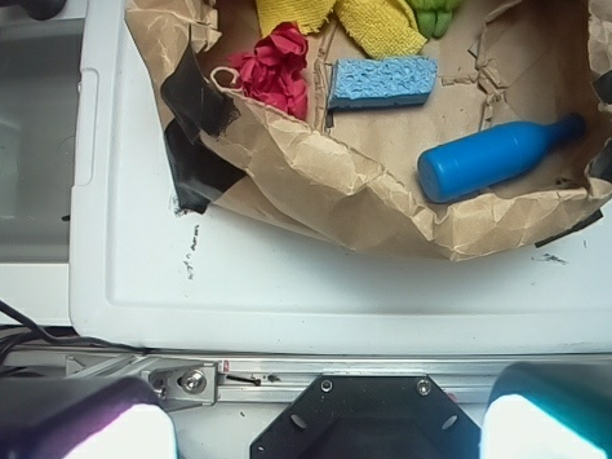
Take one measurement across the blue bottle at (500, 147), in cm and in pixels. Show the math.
Actual span ≈ 3.4 cm
Opposite edges: (493, 126), (511, 176)
Span in the image = √((511 − 493)² + (176 − 126)²) = 53 px
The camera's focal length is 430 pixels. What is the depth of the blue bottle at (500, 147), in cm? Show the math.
Distance = focal length × actual span / span in the image = 430 × 3.4 / 53 = 27.6 cm
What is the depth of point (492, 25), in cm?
29.7
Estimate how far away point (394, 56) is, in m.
0.289
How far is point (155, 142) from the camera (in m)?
0.287
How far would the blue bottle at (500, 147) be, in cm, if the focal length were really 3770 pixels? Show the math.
Distance = focal length × actual span / span in the image = 3770 × 3.4 / 53 = 241.8 cm
